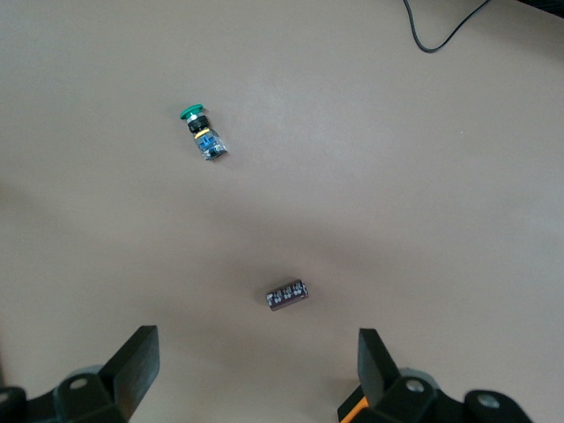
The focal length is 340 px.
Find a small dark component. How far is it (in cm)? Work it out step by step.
Location: (293, 293)
Endpoints: (268, 304), (305, 287)
Apparent span = √((305 - 268)² + (304 - 287)²) = 41 px
Actual span ≈ 6.4 cm
Distance from the camera = focal length × actual span / apparent span = 340 × 6.4 / 41 = 53.1 cm
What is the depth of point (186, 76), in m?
0.516
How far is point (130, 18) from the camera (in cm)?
50.6
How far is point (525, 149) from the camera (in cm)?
51.6
